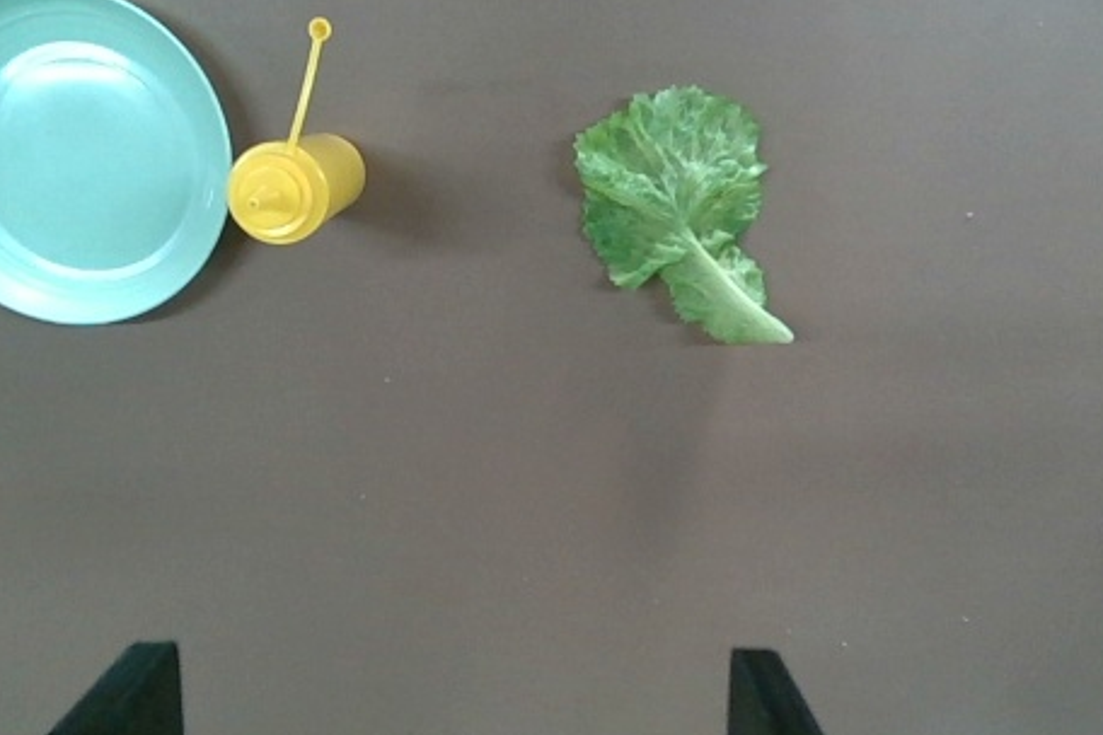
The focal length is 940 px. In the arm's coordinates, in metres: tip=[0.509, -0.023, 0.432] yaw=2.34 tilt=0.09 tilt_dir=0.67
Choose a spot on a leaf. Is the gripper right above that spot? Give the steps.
Leaf: at (673, 170)
Going straight down, the gripper lands at: (507, 285)
Gap right in the image ≈ 0.100 m
Gap up in the image ≈ 0.072 m
Image right, in the arm's axes = (cos(yaw), sin(yaw)) = (cos(2.34), sin(2.34)) = (-0.696, 0.718)
Image up, in the arm's axes = (-sin(yaw), cos(yaw)) = (-0.718, -0.696)
Move = gap right × image right + gap up × image up = 0.100 × (-0.696, 0.718) + 0.072 × (-0.718, -0.696) = (-0.121, 0.022) m
Target = tip + move = (0.509, -0.023) + (-0.121, 0.022) = (0.388, -0.001) m
Distance to move = √((-0.121)² + 0.022²) = 0.123 m
Lined up (within 0.02 m)? 0.123 ≥ 0.02, so no
